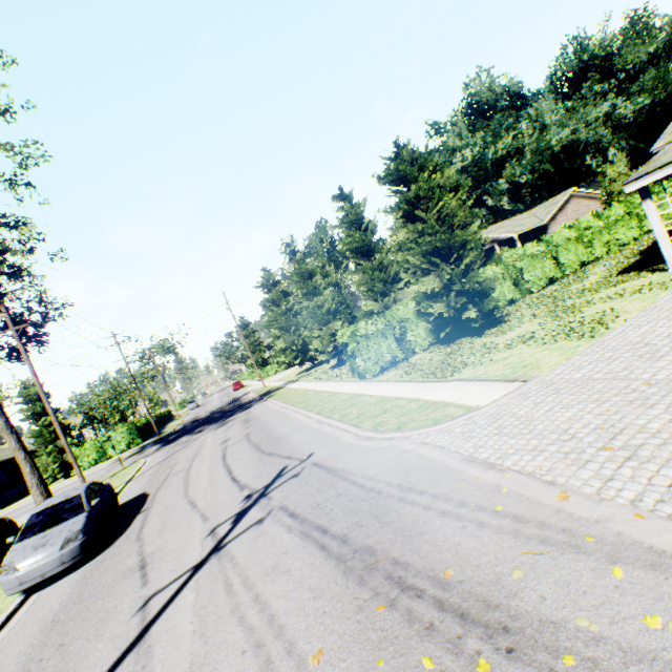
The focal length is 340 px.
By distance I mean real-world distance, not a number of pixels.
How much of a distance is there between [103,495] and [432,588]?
470 inches

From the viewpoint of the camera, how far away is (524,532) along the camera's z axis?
3.78 metres

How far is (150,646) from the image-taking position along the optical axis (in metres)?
4.62

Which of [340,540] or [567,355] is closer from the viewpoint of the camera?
[340,540]

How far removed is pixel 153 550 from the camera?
25.3ft

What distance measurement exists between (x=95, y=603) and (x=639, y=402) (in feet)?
33.9

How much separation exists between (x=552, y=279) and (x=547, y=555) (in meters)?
24.7

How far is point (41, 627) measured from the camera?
6.49 meters

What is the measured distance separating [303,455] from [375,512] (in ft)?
15.4

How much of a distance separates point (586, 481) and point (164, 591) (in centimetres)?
681

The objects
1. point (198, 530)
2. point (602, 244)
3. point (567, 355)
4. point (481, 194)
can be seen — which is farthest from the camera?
point (481, 194)

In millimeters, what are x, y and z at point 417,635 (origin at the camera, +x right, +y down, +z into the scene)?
(768, 2828, 3170)

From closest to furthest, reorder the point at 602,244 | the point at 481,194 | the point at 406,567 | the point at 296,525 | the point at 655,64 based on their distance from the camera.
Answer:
the point at 406,567
the point at 296,525
the point at 602,244
the point at 655,64
the point at 481,194

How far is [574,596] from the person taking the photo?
9.55 feet

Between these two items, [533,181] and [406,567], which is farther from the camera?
[533,181]

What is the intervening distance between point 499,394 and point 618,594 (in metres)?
5.19

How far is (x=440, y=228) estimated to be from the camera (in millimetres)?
14992

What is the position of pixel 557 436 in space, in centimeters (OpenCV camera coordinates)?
(345, 157, 525)

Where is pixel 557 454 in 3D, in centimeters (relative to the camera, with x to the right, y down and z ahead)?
(319, 171, 485)

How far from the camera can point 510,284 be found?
21844 mm

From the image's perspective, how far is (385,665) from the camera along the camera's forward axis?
3033 mm

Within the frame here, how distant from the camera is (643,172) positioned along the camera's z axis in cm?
1169

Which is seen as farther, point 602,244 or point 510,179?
point 510,179
